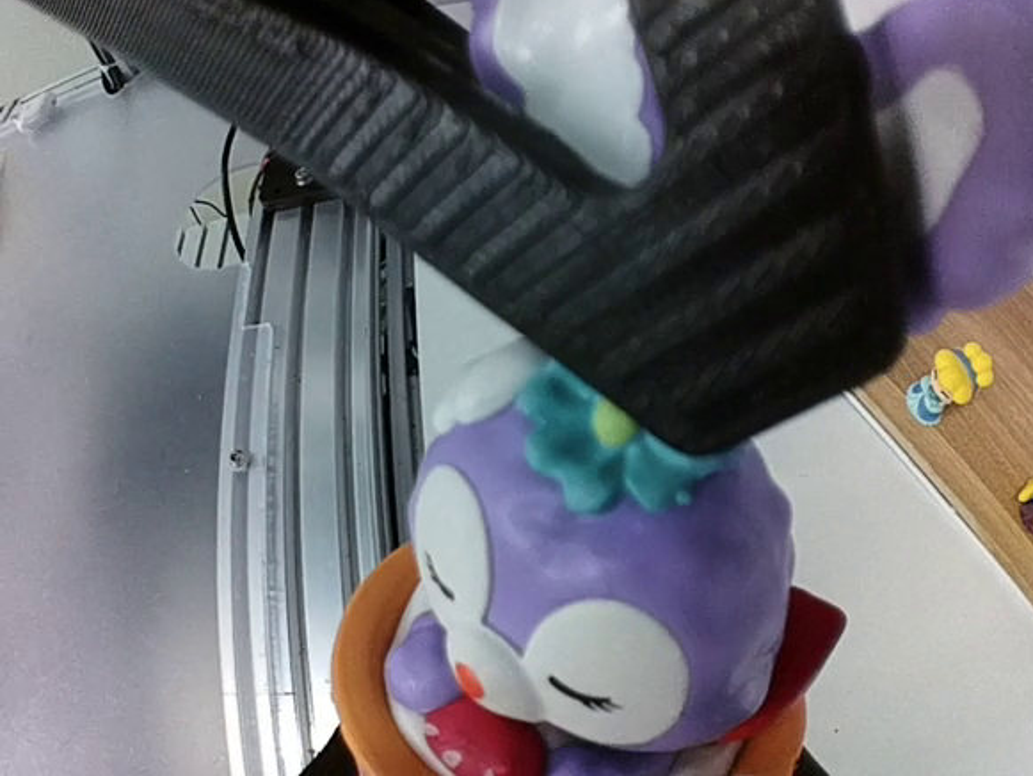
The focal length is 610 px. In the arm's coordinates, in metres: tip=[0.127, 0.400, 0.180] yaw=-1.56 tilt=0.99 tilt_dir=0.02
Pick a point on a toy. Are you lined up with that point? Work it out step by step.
Toy: pixel (962, 374)
Spot straight below the gripper: (552, 661)
Error right in the picture ≈ 0.199 m
Error up in the picture ≈ 0.113 m
Picture right, in the arm's axes = (cos(yaw), sin(yaw)) = (cos(-1.56), sin(-1.56)) = (0.011, -1.000)
Picture up, in the arm's axes = (-sin(yaw), cos(yaw)) = (1.000, 0.011)
Move = error right × picture right + error up × picture up = 0.199 × (0.011, -1.000) + 0.113 × (1.000, 0.011) = (0.115, -0.198) m
New position = tip + move = (0.127, 0.400) + (0.115, -0.198) = (0.242, 0.202) m
Distance to move = √(0.115² + (-0.198)²) = 0.229 m
Lined up (within 0.02 m)? 0.229 ≥ 0.02, so no
